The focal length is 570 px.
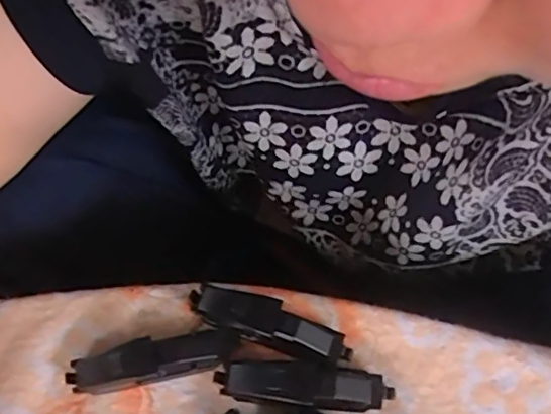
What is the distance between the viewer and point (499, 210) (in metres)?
0.302

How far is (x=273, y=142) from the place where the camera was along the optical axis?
327mm

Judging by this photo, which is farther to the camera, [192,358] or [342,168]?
[342,168]

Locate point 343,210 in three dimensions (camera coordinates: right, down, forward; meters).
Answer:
(0.044, 0.002, 0.370)

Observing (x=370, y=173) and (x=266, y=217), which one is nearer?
(x=370, y=173)

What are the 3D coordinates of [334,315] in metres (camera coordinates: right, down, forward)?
(0.030, 0.055, 0.287)

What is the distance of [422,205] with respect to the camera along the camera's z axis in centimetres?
31.6

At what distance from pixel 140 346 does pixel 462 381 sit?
154mm

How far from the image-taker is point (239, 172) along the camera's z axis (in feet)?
1.359

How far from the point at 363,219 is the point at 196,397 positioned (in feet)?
0.507

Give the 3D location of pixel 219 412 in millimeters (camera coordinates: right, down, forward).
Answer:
(-27, 99, 273)

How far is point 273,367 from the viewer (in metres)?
0.262

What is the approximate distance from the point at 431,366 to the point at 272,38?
178 mm

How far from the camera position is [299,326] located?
10.66 inches

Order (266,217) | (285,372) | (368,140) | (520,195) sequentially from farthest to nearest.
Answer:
1. (266,217)
2. (368,140)
3. (520,195)
4. (285,372)

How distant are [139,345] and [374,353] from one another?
0.113 metres

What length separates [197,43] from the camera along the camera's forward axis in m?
0.314

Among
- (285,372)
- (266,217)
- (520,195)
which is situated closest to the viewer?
(285,372)

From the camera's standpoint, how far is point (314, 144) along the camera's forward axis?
0.324 metres

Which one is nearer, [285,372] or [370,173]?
[285,372]

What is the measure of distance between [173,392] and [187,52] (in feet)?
0.599

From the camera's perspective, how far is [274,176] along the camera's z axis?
0.352 metres

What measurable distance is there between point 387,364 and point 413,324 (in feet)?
0.078
